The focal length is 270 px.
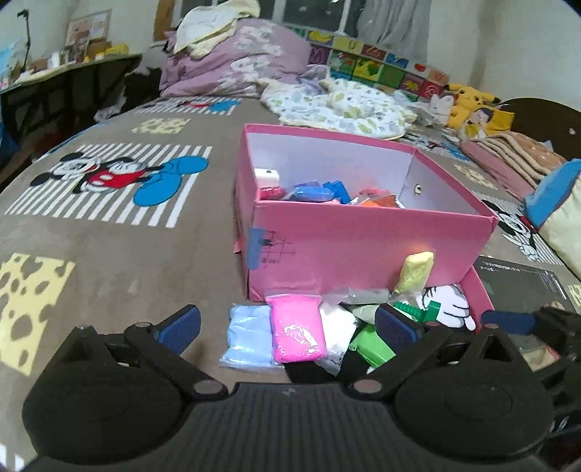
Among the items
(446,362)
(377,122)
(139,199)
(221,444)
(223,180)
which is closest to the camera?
(221,444)

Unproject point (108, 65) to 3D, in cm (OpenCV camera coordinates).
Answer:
(-122.5, -120.0, 124.9)

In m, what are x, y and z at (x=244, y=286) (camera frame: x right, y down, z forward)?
(-0.043, 0.044, 0.265)

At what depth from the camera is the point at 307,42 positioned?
4.193 ft

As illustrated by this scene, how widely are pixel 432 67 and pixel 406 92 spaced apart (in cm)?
29.2

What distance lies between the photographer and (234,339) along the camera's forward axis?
20.4cm

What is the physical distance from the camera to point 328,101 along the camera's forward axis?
0.915 metres

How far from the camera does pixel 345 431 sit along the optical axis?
4.5 centimetres

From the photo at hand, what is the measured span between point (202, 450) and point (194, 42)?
1.314 metres

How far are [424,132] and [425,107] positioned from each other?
1.870 feet

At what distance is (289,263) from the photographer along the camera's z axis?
23.0 centimetres

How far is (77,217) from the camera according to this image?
0.970ft

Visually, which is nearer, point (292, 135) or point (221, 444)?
point (221, 444)

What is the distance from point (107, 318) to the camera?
0.200 m

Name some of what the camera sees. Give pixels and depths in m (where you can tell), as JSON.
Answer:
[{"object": "box", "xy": [363, 240], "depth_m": 0.226}, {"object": "blue pack", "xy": [249, 338], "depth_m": 0.207}, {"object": "bed", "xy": [109, 254], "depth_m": 0.259}, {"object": "book", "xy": [527, 287]}, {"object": "pink pack", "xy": [296, 334], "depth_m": 0.207}]

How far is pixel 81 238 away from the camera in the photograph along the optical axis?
268mm

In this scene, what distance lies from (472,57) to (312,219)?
91.26 inches

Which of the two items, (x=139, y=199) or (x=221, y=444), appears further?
(x=139, y=199)
